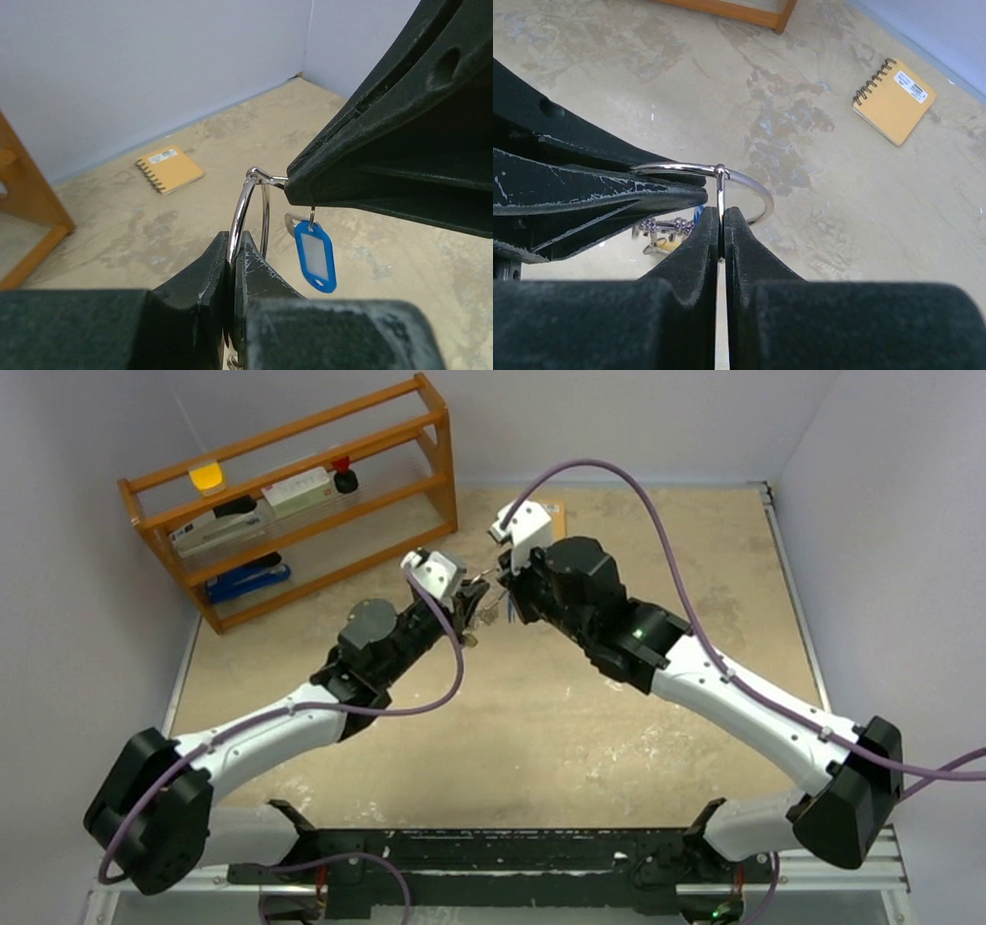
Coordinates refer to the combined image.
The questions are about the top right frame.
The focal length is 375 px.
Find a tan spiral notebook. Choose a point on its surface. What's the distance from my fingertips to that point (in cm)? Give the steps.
Where the fingertips would meet: pixel (722, 213), depth ≈ 15.0 cm
Tan spiral notebook: pixel (895, 99), depth ≈ 49.1 cm
Forward = object depth - fingertip depth = 49.1 - 15.0 = 34.1 cm
Right of the fingertips ≈ 22.6 cm
Down from the fingertips ≈ -11.5 cm
Straight-line distance = sqrt(forward^2 + right^2 + down^2) = sqrt(34.1^2 + 22.6^2 + (-11.5)^2) = 42.5 cm
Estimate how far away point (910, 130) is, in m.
0.48
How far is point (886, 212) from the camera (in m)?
0.46
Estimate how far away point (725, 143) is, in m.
0.45
